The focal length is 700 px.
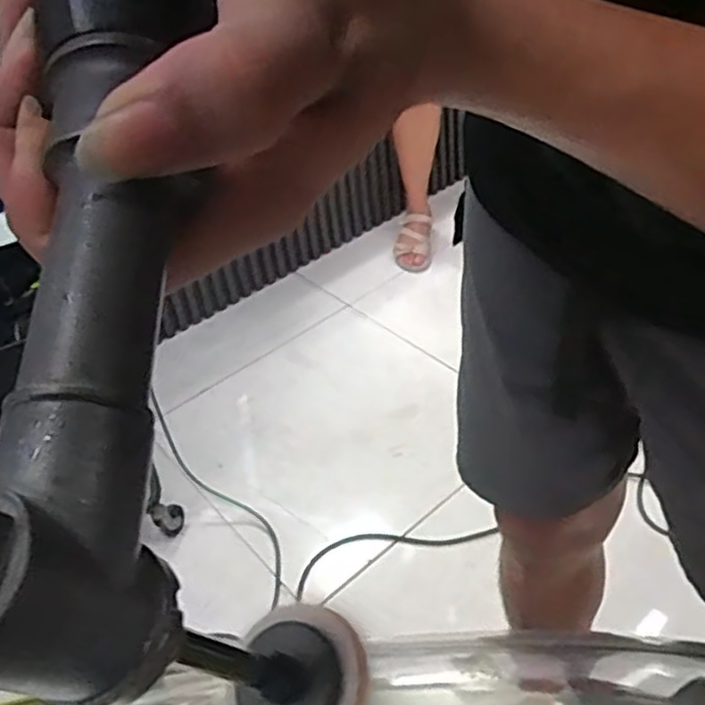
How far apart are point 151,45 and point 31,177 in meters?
0.038

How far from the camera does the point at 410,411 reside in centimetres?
152.6

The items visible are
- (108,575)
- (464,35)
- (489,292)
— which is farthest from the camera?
(489,292)

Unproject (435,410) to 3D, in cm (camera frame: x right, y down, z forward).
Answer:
(18.0, 12.5, 152.9)

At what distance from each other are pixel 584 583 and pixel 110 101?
76.2cm

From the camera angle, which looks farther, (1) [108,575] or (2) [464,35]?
(2) [464,35]

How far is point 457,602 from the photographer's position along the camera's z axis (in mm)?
1255

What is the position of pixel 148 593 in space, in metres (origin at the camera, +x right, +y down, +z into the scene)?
(-0.035, 0.041, 0.120)

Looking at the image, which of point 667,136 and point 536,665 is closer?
point 667,136

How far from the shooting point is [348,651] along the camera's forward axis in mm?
188

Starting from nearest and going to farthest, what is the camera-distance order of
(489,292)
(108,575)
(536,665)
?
(108,575), (536,665), (489,292)

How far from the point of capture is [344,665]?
0.187 meters

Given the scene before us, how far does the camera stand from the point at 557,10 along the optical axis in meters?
0.191

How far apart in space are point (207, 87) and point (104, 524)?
0.080 metres

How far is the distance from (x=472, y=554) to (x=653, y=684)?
3.659 ft

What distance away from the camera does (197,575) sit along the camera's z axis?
1.298m

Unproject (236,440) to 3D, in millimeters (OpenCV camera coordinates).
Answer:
(-249, 187, 1501)

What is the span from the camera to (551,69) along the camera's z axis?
0.630ft

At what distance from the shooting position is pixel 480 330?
1.810 ft

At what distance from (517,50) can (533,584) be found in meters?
0.698

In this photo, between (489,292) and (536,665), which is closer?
(536,665)

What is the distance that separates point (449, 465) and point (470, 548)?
21.2 cm

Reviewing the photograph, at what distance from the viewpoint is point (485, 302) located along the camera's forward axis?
20.72 inches
